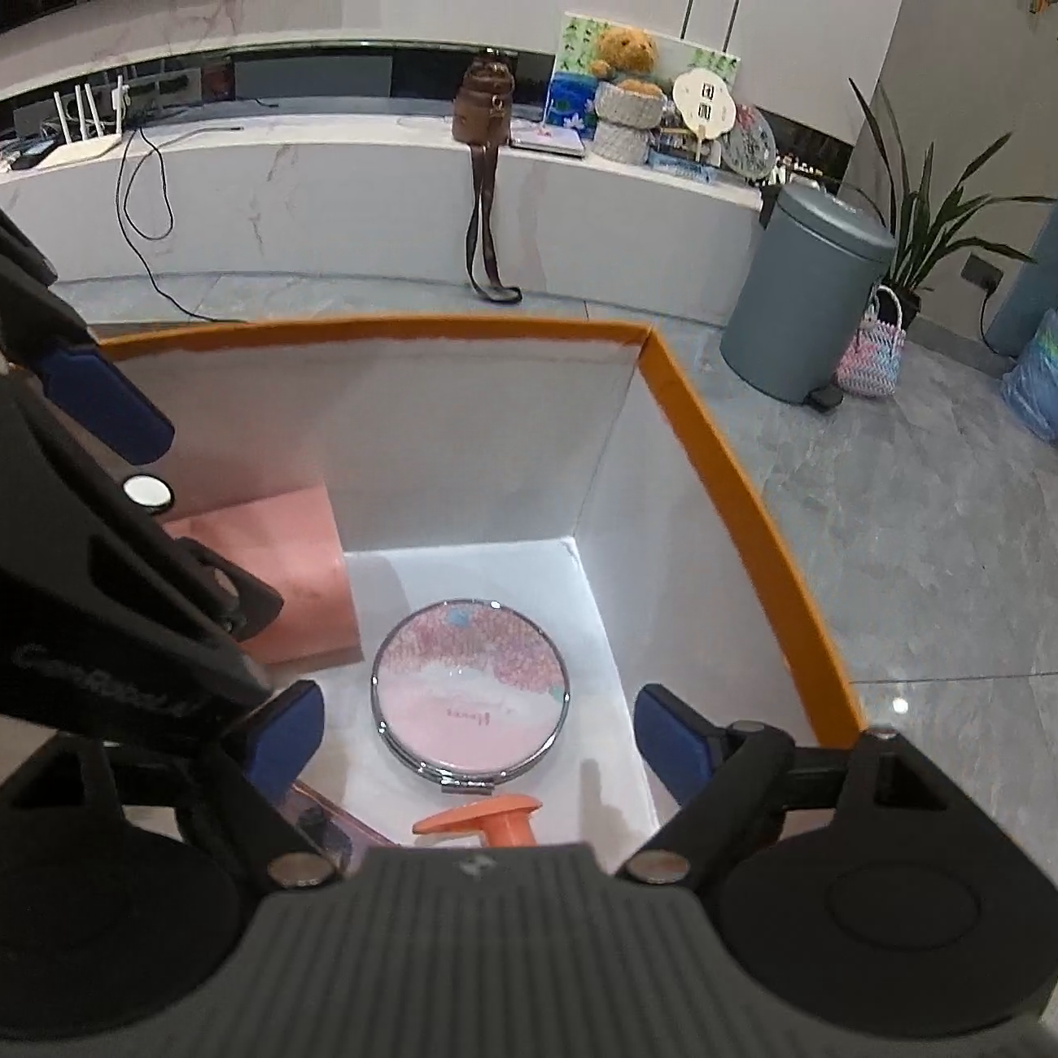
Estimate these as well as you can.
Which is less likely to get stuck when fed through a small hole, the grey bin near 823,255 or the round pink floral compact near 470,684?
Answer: the round pink floral compact
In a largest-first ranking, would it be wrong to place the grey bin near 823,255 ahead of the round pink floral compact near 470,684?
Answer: no
